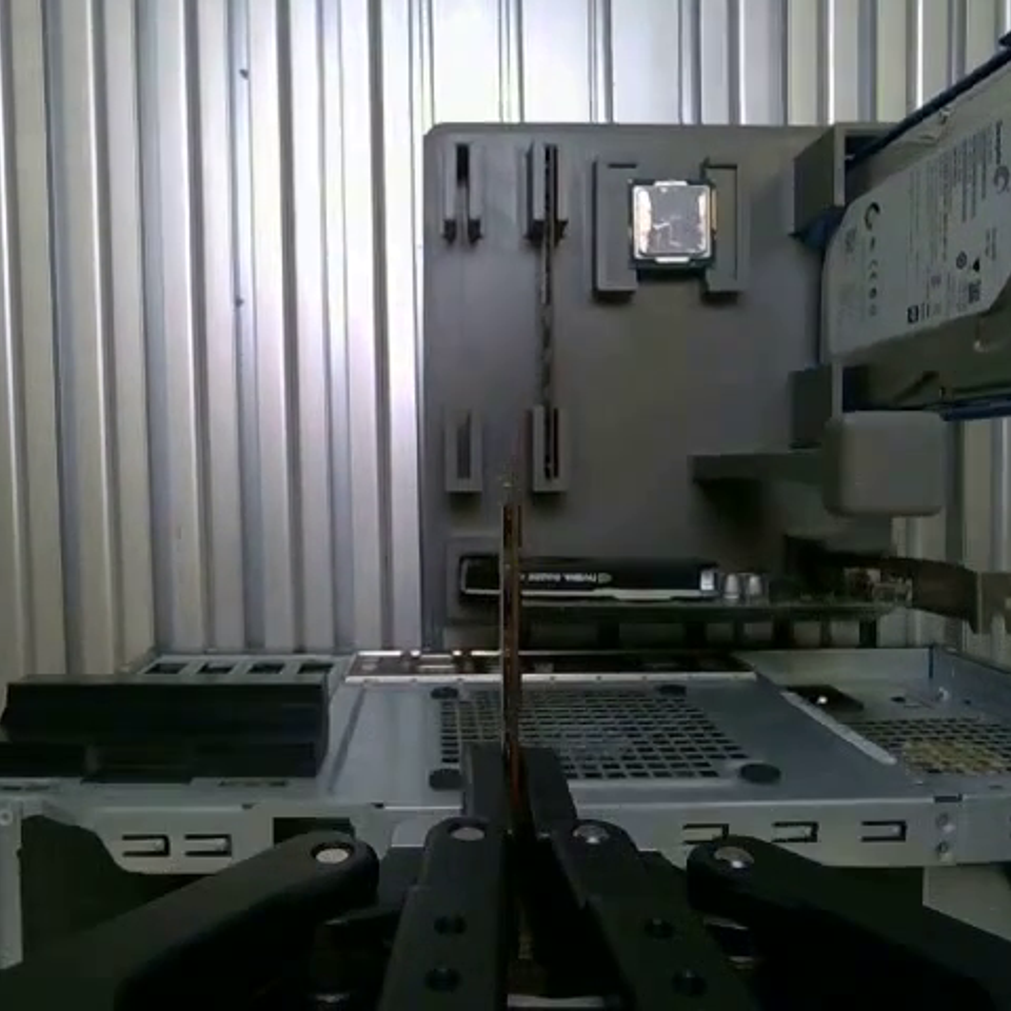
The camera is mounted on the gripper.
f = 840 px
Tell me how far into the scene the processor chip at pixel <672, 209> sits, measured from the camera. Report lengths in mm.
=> Around 344 mm.
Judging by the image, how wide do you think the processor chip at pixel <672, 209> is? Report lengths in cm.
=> roughly 3.4 cm
